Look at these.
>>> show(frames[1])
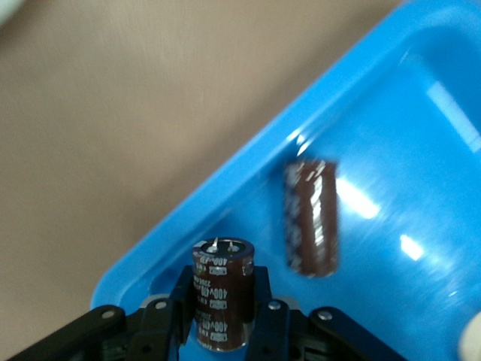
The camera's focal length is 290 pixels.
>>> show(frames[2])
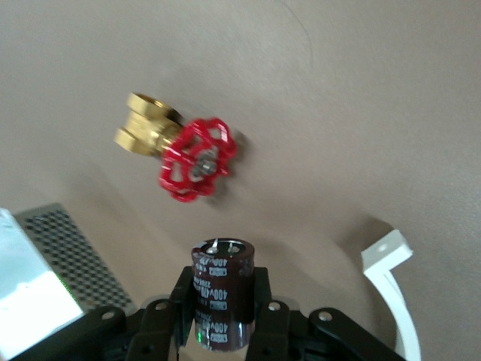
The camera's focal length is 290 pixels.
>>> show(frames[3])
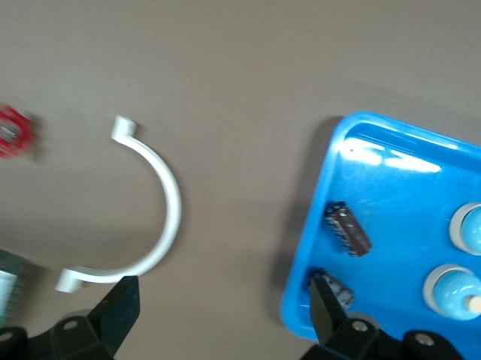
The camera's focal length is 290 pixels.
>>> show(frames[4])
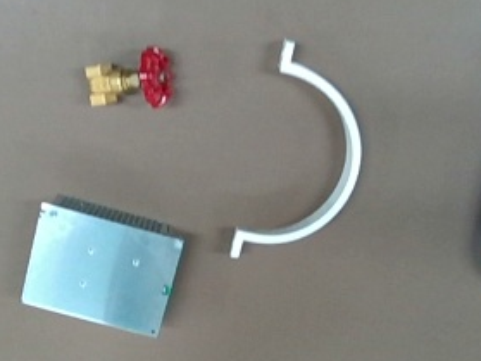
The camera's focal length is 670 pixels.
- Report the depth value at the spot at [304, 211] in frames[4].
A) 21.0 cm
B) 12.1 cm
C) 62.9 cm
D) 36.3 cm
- C)
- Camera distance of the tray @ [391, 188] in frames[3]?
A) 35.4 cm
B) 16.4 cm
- A)
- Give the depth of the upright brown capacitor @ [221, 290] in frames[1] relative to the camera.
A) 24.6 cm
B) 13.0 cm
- B)
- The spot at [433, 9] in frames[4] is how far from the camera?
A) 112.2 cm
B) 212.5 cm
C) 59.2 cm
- C)
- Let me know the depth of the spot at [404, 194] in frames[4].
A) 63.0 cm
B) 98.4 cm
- A)
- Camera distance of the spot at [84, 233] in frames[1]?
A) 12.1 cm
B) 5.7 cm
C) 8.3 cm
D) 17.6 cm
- D)
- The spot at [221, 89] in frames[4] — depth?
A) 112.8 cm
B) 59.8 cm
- B)
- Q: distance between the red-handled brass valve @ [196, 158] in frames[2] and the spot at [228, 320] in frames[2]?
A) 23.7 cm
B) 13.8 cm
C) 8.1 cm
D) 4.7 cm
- C)
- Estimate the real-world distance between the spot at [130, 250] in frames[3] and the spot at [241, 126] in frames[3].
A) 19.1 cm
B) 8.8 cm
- A)
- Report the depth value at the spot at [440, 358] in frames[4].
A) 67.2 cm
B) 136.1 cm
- A)
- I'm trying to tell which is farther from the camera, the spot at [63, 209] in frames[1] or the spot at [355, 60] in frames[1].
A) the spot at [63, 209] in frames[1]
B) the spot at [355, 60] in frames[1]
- A)
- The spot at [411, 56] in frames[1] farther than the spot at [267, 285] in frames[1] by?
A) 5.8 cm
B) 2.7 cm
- B)
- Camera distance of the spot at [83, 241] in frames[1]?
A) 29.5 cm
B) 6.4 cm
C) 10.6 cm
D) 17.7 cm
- D)
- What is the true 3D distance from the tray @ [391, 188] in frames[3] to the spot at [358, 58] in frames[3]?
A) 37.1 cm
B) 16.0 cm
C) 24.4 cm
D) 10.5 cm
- B)
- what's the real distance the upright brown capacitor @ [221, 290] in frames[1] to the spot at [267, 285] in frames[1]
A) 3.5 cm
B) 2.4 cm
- B)
